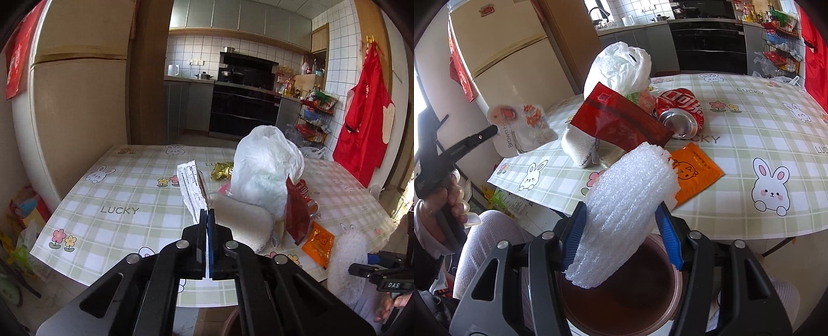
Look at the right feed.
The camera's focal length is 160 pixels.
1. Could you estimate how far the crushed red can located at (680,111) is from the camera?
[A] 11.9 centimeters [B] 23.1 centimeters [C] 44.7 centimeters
[B] 23.1 centimeters
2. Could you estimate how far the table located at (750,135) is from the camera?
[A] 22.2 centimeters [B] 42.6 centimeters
[A] 22.2 centimeters
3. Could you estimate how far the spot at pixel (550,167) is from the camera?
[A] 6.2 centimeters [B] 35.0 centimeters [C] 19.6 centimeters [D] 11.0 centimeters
[B] 35.0 centimeters
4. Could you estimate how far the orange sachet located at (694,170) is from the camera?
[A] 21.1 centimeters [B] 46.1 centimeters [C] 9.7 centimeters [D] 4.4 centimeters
[A] 21.1 centimeters
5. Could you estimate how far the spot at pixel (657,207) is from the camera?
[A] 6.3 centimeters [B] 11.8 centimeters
[B] 11.8 centimeters
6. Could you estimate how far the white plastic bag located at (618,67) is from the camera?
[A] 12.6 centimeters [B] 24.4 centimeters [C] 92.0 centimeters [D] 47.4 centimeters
[B] 24.4 centimeters
